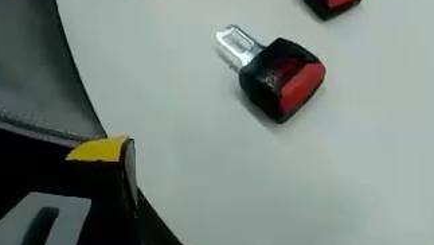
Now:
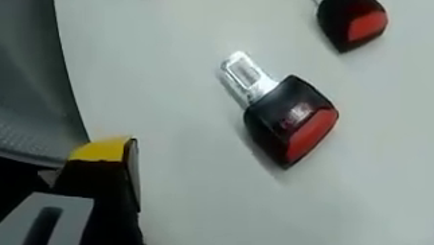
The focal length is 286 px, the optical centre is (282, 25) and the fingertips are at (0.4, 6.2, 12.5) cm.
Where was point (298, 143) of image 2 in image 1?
[291, 94]
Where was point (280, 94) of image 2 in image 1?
[270, 54]
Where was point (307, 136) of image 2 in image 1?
[298, 88]
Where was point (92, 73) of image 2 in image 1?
[96, 62]
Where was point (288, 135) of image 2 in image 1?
[280, 86]
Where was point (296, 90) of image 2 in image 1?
[284, 49]
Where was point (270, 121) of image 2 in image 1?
[262, 76]
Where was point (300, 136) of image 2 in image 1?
[291, 88]
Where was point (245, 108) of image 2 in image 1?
[238, 71]
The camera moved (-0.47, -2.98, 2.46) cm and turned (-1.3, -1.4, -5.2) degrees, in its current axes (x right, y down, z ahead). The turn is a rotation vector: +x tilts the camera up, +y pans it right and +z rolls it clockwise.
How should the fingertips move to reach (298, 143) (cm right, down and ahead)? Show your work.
Match in image 1: (291, 94)
Lens distortion: too large to triangulate
Depth by eye ≈ 16.9 cm
Right of the camera ≈ 1.0 cm
Down from the camera ≈ 7.4 cm
Offset = (right, down, depth) - fingertips = (1.0, 7.4, 16.9) - (0.4, 6.2, 12.5) = (0.6, 1.2, 4.4) cm
Would the fingertips close on that exact spot? no
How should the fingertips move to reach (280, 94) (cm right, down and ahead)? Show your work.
Match in image 1: (270, 54)
Lens distortion: small
With the camera's turn undone = (270, 54) rotated by (1.3, 1.4, 5.2) degrees = (275, 47)
Parallax in y = 47 - 94 = -47 px
Pixels from centre = 47 - 25 = 22 px
Depth = (focal length · move down - pixels from centre · move ahead) / parallax = (286 · (-2.98) - 22 · 2.46) / (-47) = (-852.28 - 54.12) / (-47) = -906.4 / (-47) = 19.3 cm
Right of the camera ≈ -0.2 cm
Down from the camera ≈ 4.8 cm
Offset = (right, down, depth) - fingertips = (-0.2, 4.8, 19.3) - (0.4, 6.2, 12.5) = (-0.6, -1.4, 6.8) cm
Would the fingertips close on that exact spot? no
